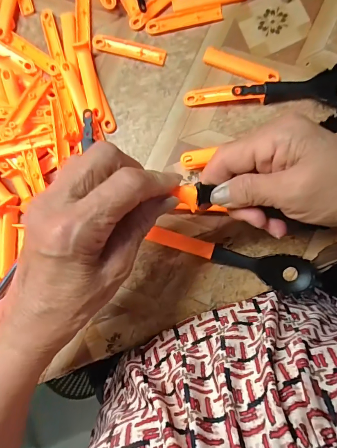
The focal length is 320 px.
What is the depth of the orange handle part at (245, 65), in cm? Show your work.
Opposite edges: (204, 54), (279, 80)
Real size ≈ 7.8 cm
Size in pixels = √((279 − 204)² + (80 − 54)²) = 79 px
Depth = focal length × real size ÷ size in pixels = 320 × 7.8 ÷ 79 = 31.6 cm
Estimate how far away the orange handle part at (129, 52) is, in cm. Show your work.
Opposite edges: (92, 40), (165, 58)
Real size ≈ 7.7 cm
Size in pixels = √((165 − 92)² + (58 − 40)²) = 75 px
Depth = focal length × real size ÷ size in pixels = 320 × 7.7 ÷ 75 = 32.9 cm
